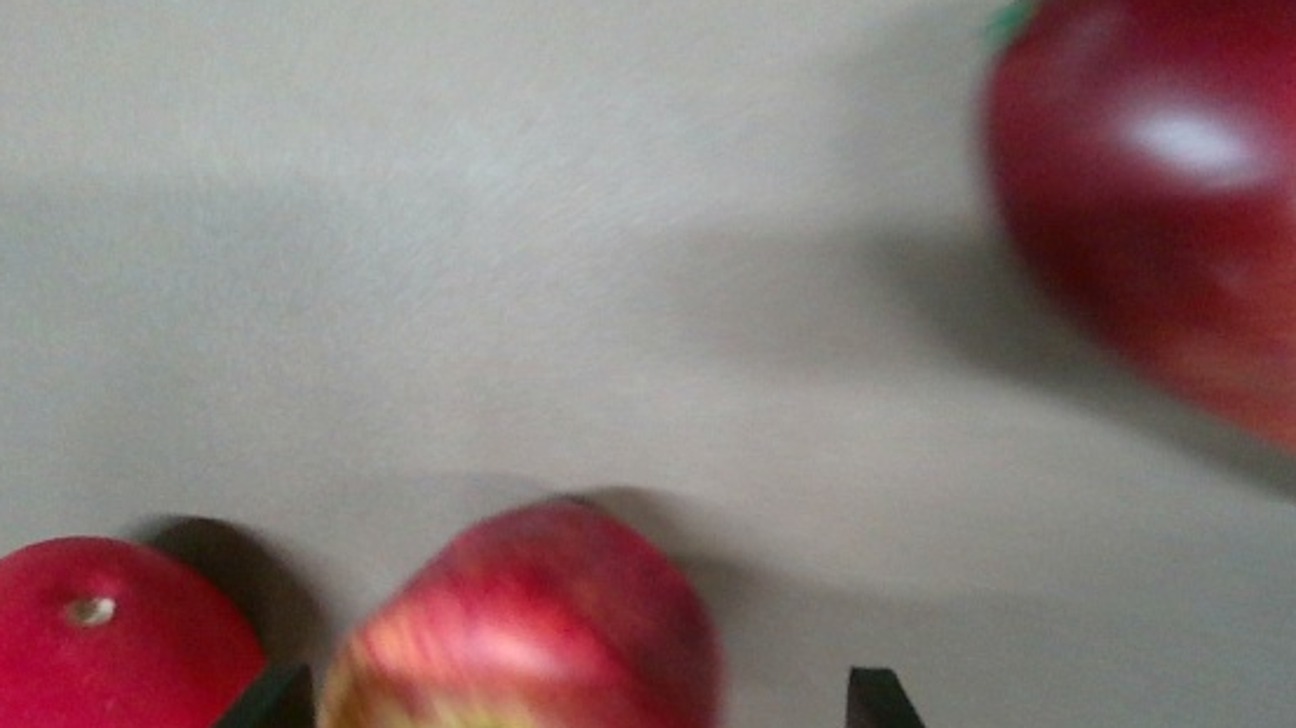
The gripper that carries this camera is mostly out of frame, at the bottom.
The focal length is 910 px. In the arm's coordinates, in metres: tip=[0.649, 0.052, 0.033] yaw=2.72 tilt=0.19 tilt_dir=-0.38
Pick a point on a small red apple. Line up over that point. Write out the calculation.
Small red apple: at (515, 712)
Where the gripper would land: (579, 718)
Error right in the image ≈ -0.003 m
Error up in the image ≈ 0.013 m
Image right, in the arm's axes = (cos(yaw), sin(yaw)) = (cos(2.72), sin(2.72)) = (-0.912, 0.409)
Image up, in the arm's axes = (-sin(yaw), cos(yaw)) = (-0.409, -0.912)
Move = error right × image right + error up × image up = -0.003 × (-0.912, 0.409) + 0.013 × (-0.409, -0.912) = (-0.003, -0.013) m
Goal = tip + move = (0.649, 0.052) + (-0.003, -0.013) = (0.646, 0.039) m
Length of the move = √((-0.003)² + (-0.013)²) = 0.013 m
Lined up already (within 0.02 m)? 0.013 < 0.02, so yes
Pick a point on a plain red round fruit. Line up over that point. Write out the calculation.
Plain red round fruit: at (43, 661)
Where the gripper would land: (579, 718)
Error right in the image ≈ -0.094 m
Error up in the image ≈ 0.012 m
Image right, in the arm's axes = (cos(yaw), sin(yaw)) = (cos(2.72), sin(2.72)) = (-0.912, 0.409)
Image up, in the arm's axes = (-sin(yaw), cos(yaw)) = (-0.409, -0.912)
Move = error right × image right + error up × image up = -0.094 × (-0.912, 0.409) + 0.012 × (-0.409, -0.912) = (0.081, -0.049) m
Goal = tip + move = (0.649, 0.052) + (0.081, -0.049) = (0.730, 0.003) m
Length of the move = √(0.081² + (-0.049)²) = 0.095 m
Lined up already (within 0.02 m)? 0.095 ≥ 0.02, so no
